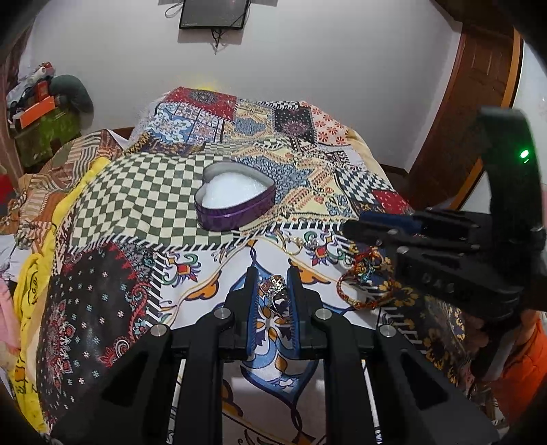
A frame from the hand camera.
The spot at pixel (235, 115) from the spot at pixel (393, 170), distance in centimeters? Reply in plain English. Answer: They're about 197.5 cm apart.
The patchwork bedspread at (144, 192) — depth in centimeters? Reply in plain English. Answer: Looks like 24.6 cm.
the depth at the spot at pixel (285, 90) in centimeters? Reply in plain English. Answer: 128.2 cm or so.
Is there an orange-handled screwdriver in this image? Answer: no
